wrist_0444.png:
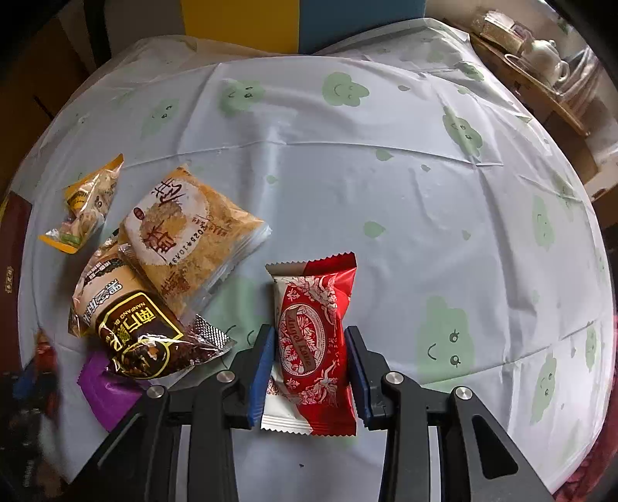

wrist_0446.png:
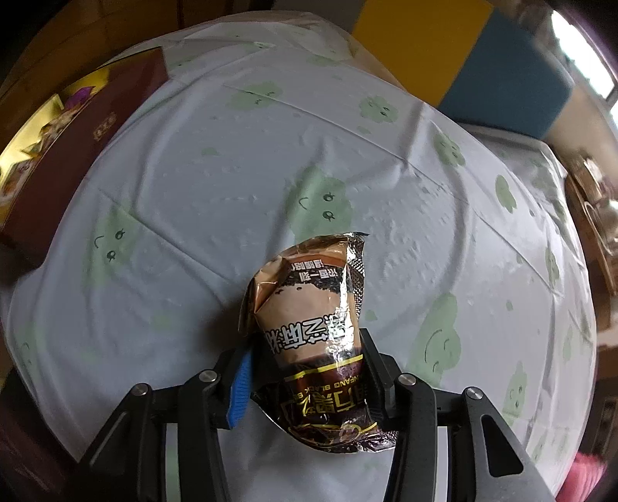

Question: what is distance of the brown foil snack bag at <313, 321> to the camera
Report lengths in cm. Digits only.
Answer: 9.1

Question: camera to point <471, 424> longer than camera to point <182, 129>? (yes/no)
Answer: no

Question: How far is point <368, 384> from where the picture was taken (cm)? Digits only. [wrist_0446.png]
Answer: 8.5

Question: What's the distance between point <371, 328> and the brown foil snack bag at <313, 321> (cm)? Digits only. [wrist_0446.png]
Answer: 5.6

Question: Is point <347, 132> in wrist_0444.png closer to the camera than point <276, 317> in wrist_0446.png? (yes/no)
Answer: no

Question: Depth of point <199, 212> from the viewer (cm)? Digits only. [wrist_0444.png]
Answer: 12.5

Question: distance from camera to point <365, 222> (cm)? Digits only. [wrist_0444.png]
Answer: 14.2

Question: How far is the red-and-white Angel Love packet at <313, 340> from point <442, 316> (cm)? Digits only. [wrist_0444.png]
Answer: 8.3

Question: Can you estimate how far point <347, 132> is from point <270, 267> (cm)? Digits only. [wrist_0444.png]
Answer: 12.5

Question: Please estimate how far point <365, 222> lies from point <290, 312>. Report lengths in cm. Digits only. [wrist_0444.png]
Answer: 7.4

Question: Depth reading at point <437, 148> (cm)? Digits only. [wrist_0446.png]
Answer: 20.7

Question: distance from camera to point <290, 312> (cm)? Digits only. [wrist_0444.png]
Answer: 10.9

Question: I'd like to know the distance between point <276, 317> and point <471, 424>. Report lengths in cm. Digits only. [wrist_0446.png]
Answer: 8.3

